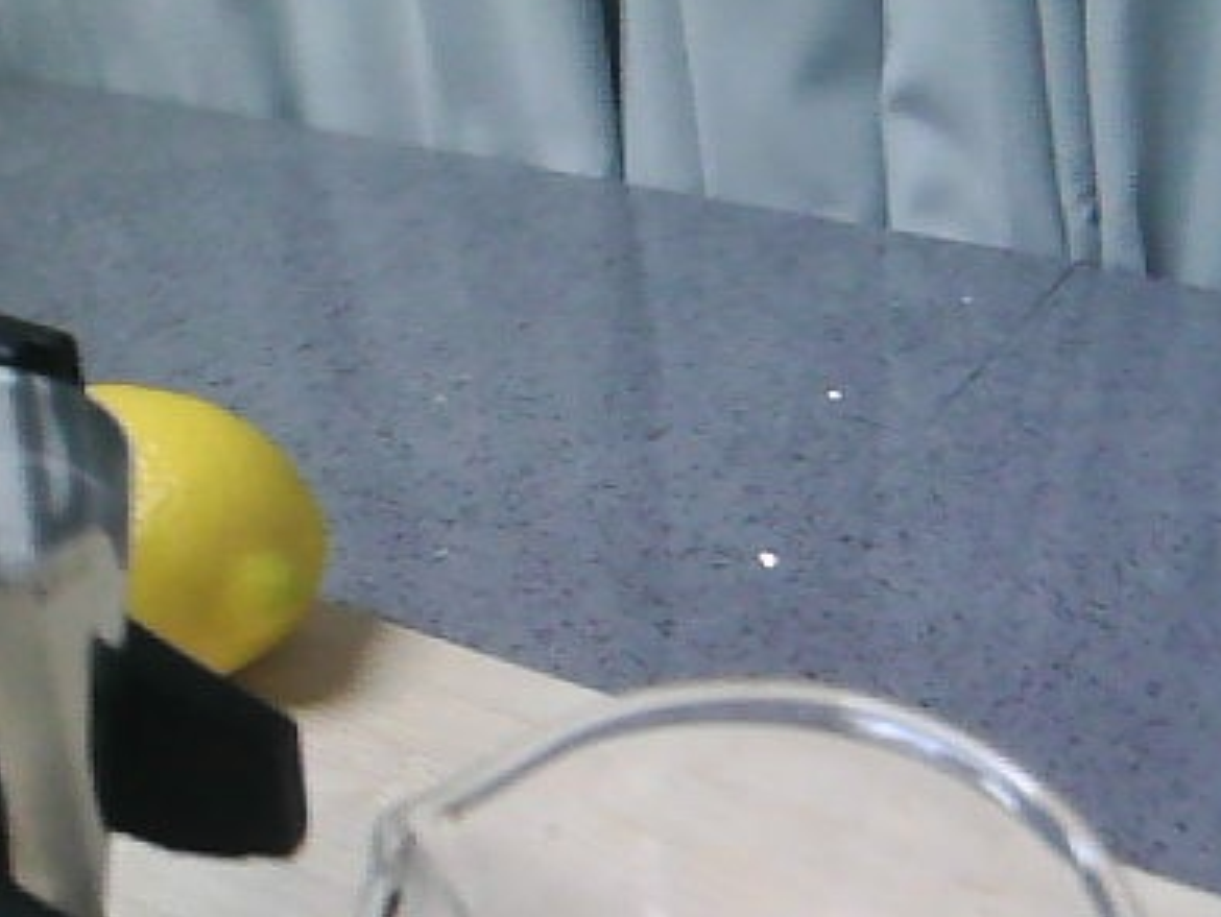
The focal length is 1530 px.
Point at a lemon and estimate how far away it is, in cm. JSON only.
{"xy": [230, 539], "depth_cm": 32.3}
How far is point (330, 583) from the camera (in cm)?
42.4
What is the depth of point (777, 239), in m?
0.61
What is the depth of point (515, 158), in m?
0.69
